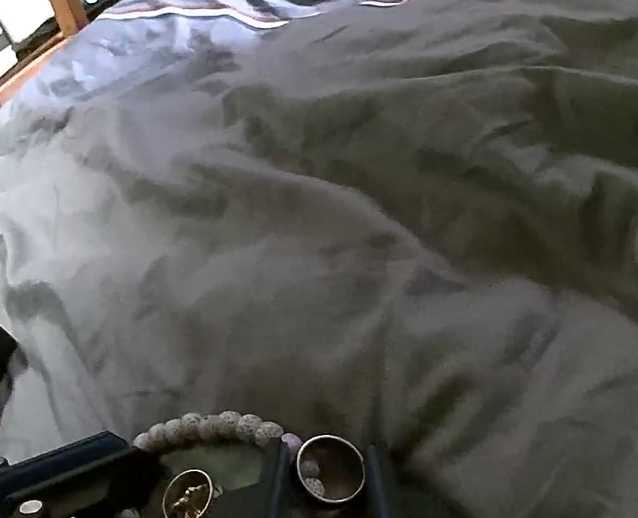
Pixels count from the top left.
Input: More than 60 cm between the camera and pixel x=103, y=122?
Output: No
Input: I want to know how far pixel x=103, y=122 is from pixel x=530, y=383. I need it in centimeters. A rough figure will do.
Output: Around 32 cm, point to point.
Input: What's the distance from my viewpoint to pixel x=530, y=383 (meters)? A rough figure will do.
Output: Pixel x=530, y=383 sits about 0.10 m away.
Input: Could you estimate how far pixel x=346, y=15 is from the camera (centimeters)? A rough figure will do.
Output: 34 cm from the camera.
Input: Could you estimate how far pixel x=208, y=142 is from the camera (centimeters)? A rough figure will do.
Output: Its depth is about 24 cm.
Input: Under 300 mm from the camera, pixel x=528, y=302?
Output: Yes
